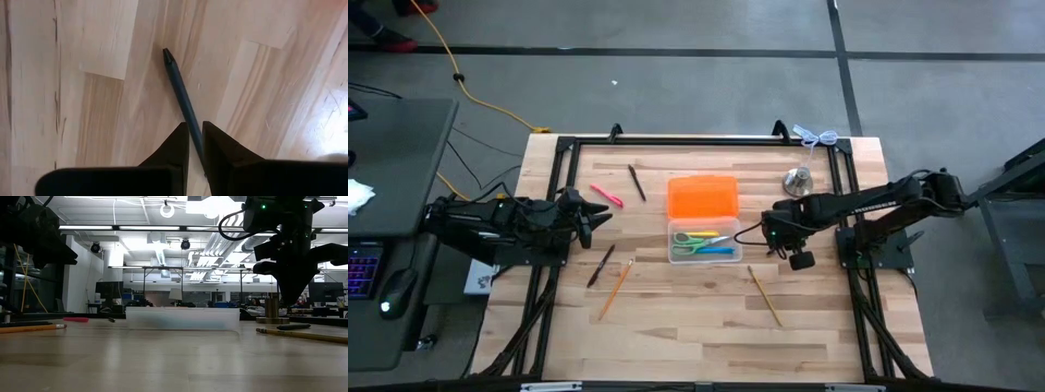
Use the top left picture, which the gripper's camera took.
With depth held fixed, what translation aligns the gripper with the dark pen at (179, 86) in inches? 0.3 left and 0.5 up
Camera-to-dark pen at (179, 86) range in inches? 5.9
